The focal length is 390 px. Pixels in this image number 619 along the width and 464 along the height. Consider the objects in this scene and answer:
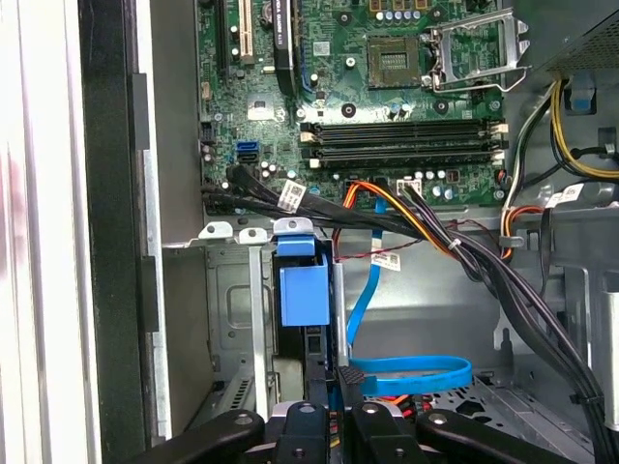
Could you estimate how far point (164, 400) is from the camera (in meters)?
0.162

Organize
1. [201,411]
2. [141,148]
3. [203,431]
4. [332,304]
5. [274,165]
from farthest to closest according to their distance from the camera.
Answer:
[274,165] → [201,411] → [332,304] → [141,148] → [203,431]

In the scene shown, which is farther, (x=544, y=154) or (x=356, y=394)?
(x=544, y=154)

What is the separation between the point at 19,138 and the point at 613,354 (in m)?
0.443

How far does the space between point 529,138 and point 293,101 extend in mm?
199

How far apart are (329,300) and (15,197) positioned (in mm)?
315

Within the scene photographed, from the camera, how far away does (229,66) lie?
0.310m

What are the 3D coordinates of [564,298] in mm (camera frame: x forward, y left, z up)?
(303, -205, -49)

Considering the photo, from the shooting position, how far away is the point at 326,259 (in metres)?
0.183

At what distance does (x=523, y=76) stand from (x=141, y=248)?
11.71 inches

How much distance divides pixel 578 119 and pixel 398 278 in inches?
7.98

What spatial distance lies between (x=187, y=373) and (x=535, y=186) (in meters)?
0.307

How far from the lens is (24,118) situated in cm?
33.3

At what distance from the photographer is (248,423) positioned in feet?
0.348

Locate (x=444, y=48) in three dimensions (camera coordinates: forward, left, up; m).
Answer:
(0.307, -0.111, 0.151)

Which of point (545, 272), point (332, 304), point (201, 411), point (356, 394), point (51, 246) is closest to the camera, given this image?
point (356, 394)

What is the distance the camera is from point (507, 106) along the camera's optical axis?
321 millimetres

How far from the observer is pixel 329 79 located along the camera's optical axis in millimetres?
312

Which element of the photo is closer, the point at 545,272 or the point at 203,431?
the point at 203,431

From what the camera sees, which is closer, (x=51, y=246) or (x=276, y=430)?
(x=276, y=430)

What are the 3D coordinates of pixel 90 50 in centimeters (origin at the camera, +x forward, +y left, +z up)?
(15.4, 8.8, 7.5)

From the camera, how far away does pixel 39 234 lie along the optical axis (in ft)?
1.093

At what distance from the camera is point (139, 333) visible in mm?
156
